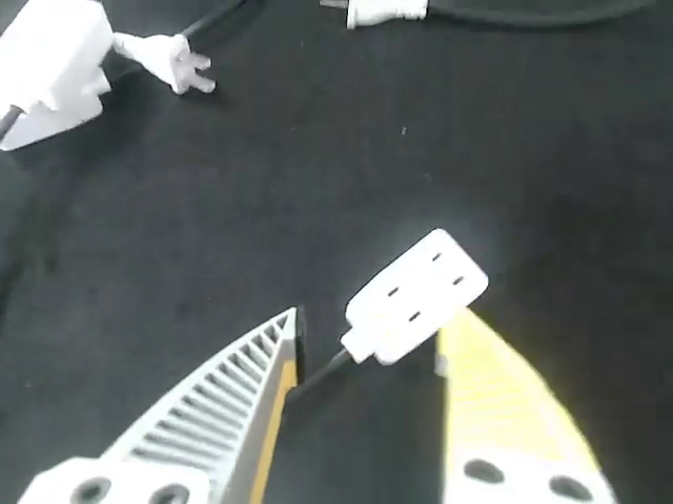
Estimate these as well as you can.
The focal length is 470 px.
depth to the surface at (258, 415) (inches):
4
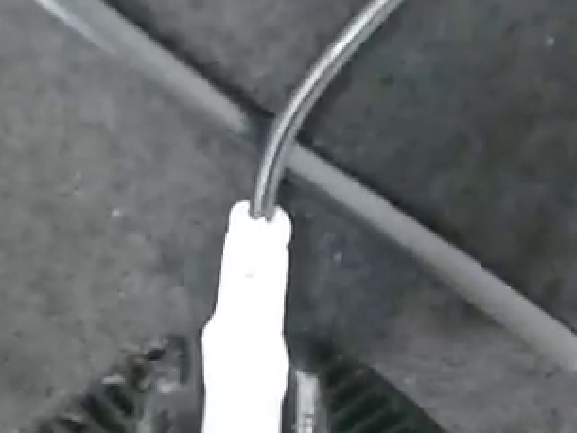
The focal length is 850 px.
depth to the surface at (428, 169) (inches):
4
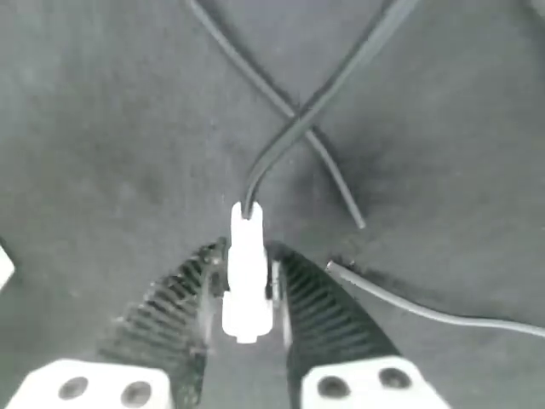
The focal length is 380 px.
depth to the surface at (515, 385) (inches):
8
